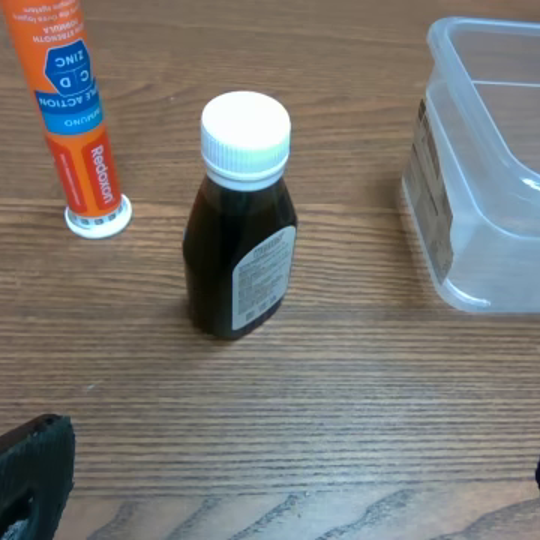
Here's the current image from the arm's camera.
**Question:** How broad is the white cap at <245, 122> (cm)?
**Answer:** 2.8 centimetres

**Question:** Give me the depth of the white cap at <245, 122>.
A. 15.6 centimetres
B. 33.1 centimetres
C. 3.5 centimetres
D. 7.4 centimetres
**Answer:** A

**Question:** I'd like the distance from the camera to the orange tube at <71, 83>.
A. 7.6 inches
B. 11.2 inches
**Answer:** A

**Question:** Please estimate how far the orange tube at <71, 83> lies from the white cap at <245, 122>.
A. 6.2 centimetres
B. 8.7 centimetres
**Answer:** B

